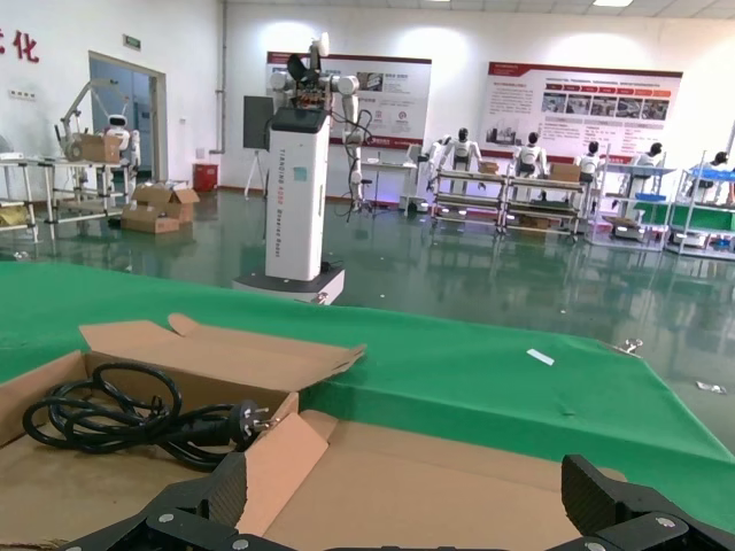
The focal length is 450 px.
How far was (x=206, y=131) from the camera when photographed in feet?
22.39

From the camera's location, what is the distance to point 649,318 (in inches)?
130.24

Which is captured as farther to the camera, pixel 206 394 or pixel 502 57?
pixel 502 57

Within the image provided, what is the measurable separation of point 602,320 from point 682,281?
1868 mm

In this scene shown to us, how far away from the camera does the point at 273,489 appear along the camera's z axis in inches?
13.16

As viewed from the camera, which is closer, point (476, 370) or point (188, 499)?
point (188, 499)

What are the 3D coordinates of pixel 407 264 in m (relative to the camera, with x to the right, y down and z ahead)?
(0.347, -0.127, 4.219)

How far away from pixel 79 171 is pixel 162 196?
969 millimetres

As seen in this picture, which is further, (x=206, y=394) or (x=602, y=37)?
(x=602, y=37)

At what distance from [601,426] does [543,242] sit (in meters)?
5.41

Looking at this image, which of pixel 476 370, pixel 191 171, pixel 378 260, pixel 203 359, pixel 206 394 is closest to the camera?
pixel 206 394

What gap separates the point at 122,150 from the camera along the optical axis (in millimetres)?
4790

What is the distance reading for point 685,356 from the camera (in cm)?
272.6

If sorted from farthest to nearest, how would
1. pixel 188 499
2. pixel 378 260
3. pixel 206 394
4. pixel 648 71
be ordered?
pixel 648 71 → pixel 378 260 → pixel 206 394 → pixel 188 499

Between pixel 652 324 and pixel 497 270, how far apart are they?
4.566 ft

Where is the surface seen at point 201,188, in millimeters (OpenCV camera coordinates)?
(-2577, -1369, 6865)

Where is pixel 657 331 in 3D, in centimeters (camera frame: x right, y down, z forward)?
(198.1, 36.5, 307.2)

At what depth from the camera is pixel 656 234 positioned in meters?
5.63

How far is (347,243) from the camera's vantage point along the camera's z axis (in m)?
4.76

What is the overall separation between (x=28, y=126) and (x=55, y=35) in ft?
3.35

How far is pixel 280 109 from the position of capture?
257.1 cm

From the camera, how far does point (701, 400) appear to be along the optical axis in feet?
7.32

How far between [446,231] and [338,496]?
5.52m
